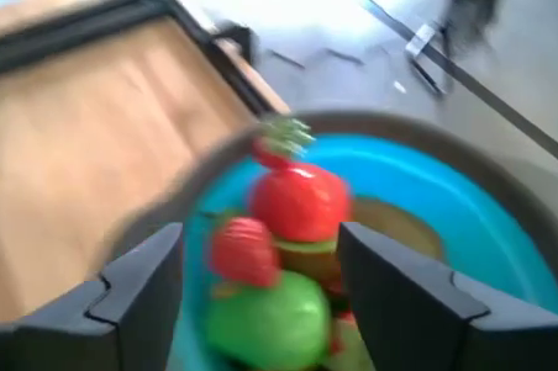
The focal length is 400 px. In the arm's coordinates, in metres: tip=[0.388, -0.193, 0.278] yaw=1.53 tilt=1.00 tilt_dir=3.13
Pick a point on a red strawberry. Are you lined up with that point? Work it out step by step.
Red strawberry: pixel (245, 261)
Going straight down, the gripper lands at: (263, 321)
Error right in the picture ~ -0.008 m
Error up in the picture ~ 0.023 m
Picture right, in the arm's axes = (cos(yaw), sin(yaw)) = (cos(1.53), sin(1.53)) = (0.041, 0.999)
Picture up, in the arm's axes = (-sin(yaw), cos(yaw)) = (-0.999, 0.041)
Move = error right * picture right + error up * picture up = -0.008 * (0.041, 0.999) + 0.023 * (-0.999, 0.041) = (-0.023, -0.007) m
New position = tip + move = (0.388, -0.193) + (-0.023, -0.007) = (0.365, -0.200) m
Distance to move = sqrt((-0.023)**2 + (-0.007)**2) = 0.024 m
Lined up (within 0.02 m)? 0.024 >= 0.02, so no
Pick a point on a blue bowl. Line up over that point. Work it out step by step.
Blue bowl: pixel (390, 173)
Going straight down, the gripper lands at: (263, 321)
Error right in the picture ~ 0.080 m
Error up in the picture ~ 0.090 m
Picture right, in the arm's axes = (cos(yaw), sin(yaw)) = (cos(1.53), sin(1.53)) = (0.041, 0.999)
Picture up, in the arm's axes = (-sin(yaw), cos(yaw)) = (-0.999, 0.041)
Move = error right * picture right + error up * picture up = 0.080 * (0.041, 0.999) + 0.090 * (-0.999, 0.041) = (-0.087, 0.084) m
New position = tip + move = (0.388, -0.193) + (-0.087, 0.084) = (0.301, -0.109) m
Distance to move = sqrt((-0.087)**2 + 0.084**2) = 0.121 m
Lined up before moving (within 0.02 m)? 0.121 >= 0.02, so no
